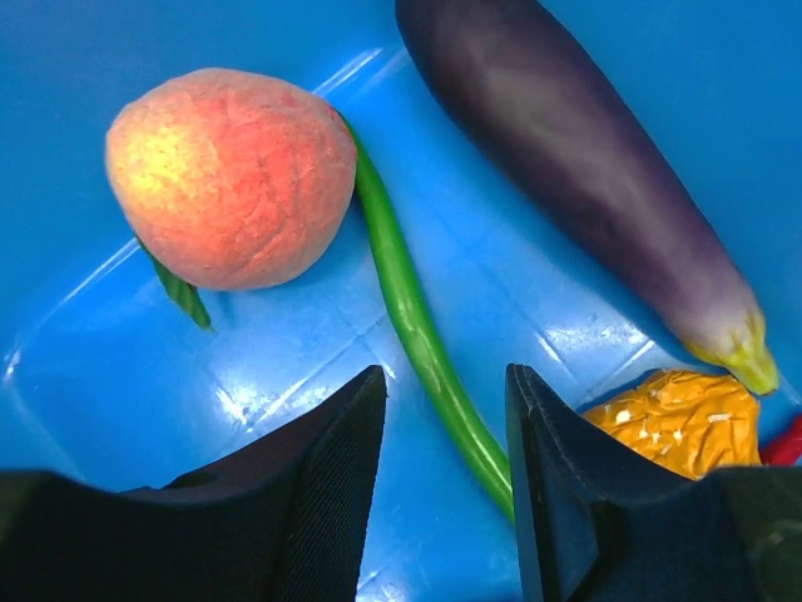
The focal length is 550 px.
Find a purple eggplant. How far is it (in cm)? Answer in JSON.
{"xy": [593, 176], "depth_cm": 17.8}
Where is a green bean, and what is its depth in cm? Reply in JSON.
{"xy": [417, 321], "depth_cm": 20.1}
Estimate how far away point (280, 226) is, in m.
0.162
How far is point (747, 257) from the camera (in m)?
0.188
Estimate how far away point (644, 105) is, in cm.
17.8
